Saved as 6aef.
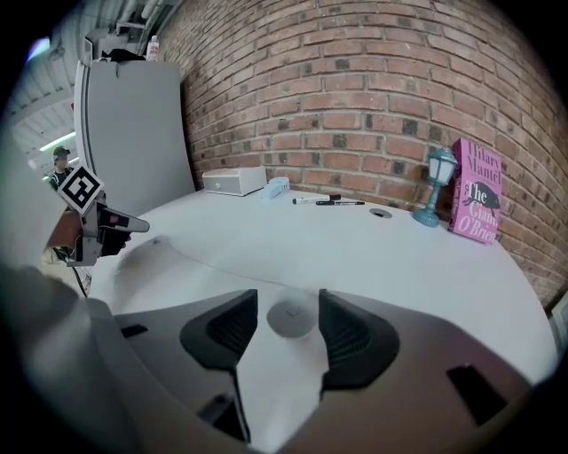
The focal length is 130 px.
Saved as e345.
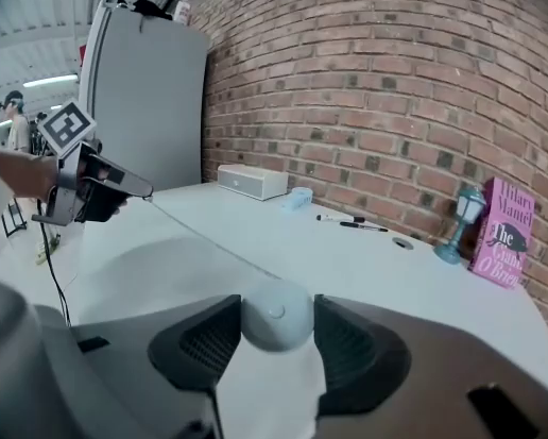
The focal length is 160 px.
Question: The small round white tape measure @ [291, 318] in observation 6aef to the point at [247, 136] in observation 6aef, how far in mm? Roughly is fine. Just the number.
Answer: 592

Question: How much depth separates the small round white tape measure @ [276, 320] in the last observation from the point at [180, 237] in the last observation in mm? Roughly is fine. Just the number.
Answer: 202

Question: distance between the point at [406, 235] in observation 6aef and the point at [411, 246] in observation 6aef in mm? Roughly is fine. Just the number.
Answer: 35

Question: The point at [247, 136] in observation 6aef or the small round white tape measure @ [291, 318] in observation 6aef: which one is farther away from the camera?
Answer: point at [247, 136] in observation 6aef

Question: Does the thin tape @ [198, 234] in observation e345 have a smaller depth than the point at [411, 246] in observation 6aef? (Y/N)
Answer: N

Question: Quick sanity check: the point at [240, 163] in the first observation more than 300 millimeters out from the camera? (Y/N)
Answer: Y

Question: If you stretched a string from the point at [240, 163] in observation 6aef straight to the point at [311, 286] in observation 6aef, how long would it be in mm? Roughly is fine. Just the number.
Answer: 580

